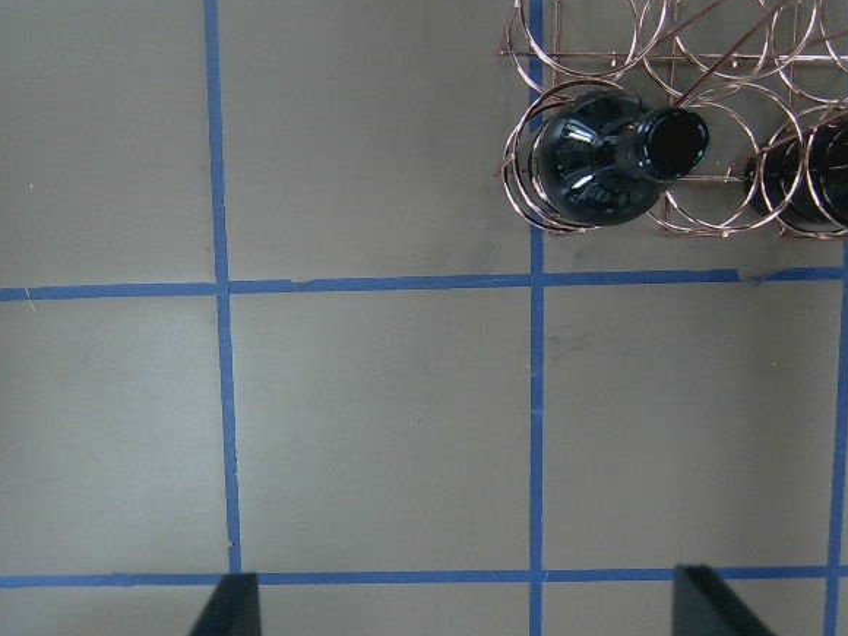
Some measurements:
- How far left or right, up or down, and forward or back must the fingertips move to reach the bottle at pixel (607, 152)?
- Move 0.082 m to the right, 0.126 m up and 0.183 m forward.
